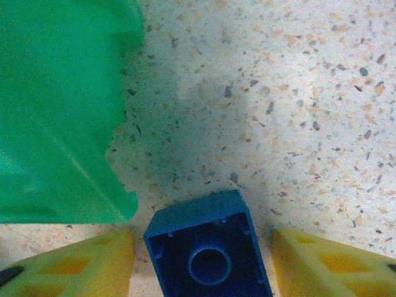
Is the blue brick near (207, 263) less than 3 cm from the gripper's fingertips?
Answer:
Yes.
